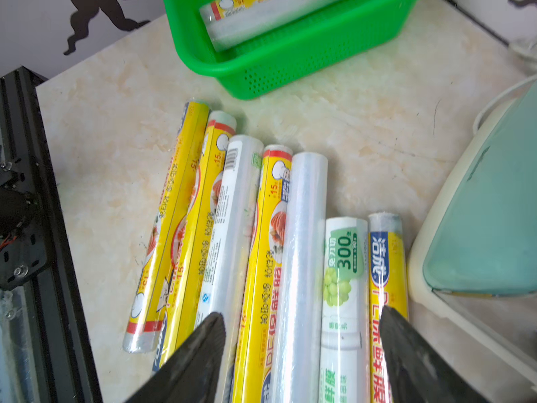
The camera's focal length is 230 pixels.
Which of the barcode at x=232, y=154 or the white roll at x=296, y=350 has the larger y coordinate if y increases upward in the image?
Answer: the barcode
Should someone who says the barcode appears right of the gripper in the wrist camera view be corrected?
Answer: yes
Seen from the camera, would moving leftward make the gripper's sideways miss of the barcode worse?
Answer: no
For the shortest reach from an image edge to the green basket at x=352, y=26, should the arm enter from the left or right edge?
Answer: right
